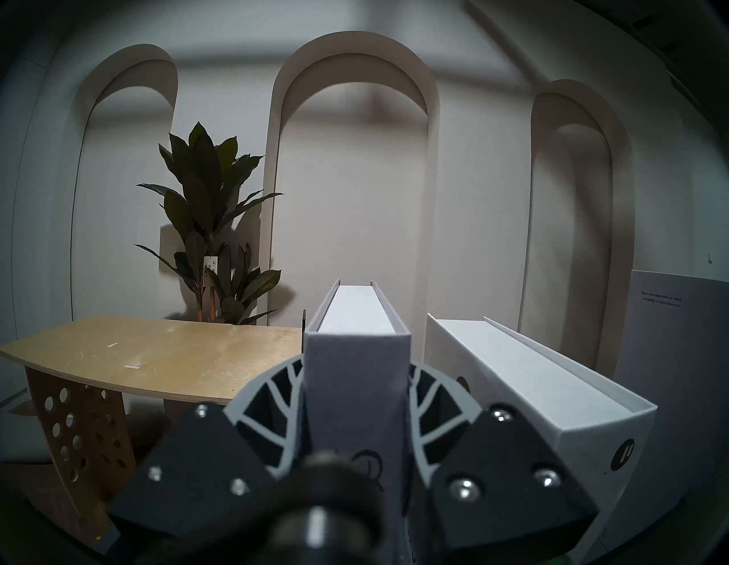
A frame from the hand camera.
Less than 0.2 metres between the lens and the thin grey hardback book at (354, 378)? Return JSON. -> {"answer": true}
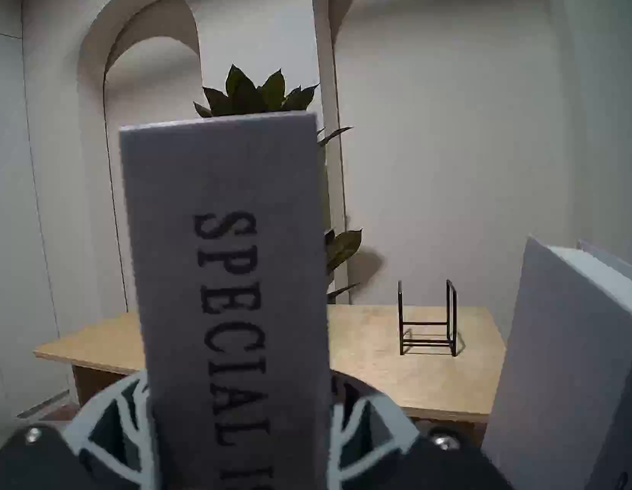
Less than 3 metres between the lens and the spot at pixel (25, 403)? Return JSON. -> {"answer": true}
